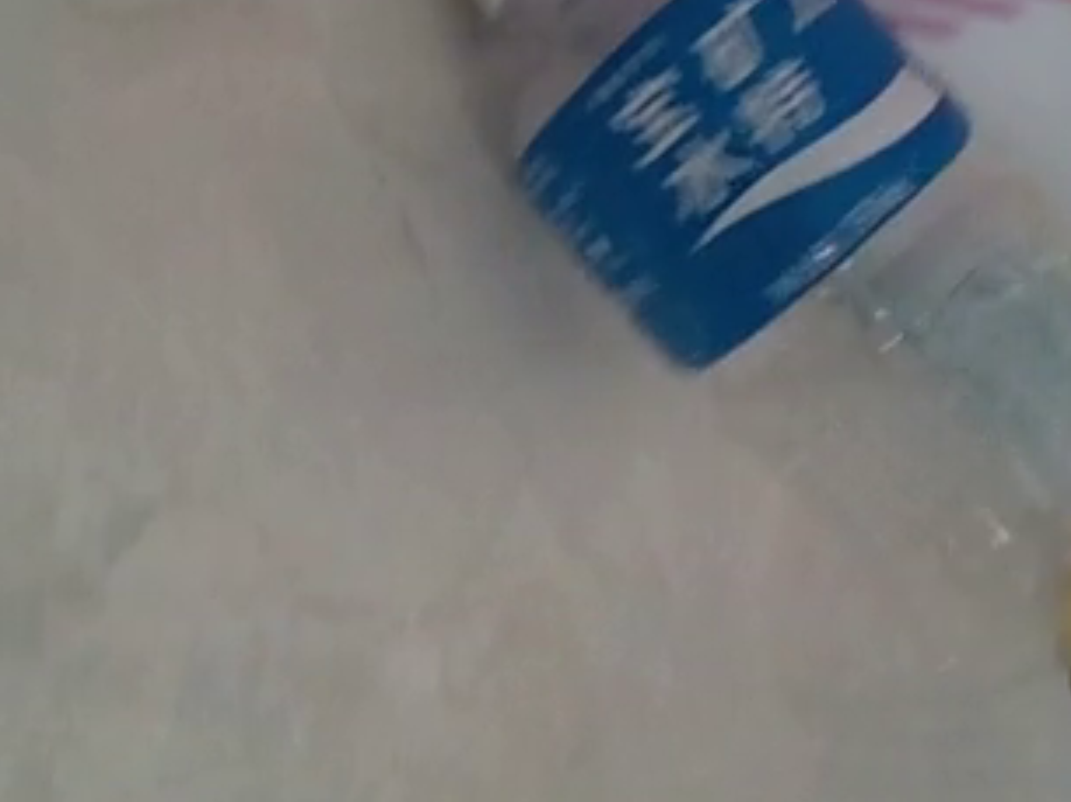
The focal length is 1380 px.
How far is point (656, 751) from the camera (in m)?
0.26
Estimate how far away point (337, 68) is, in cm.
22.1
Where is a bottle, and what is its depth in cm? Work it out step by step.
Location: (733, 138)
Opposite edges: (677, 358), (956, 103)
Span in pixels = √((956 − 677)² + (358 − 103)²) = 378 px
Real span ≈ 6.1 cm
Depth = focal length × real span ÷ span in pixels = 1380 × 6.1 ÷ 378 = 22.3 cm
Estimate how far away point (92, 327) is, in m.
0.18
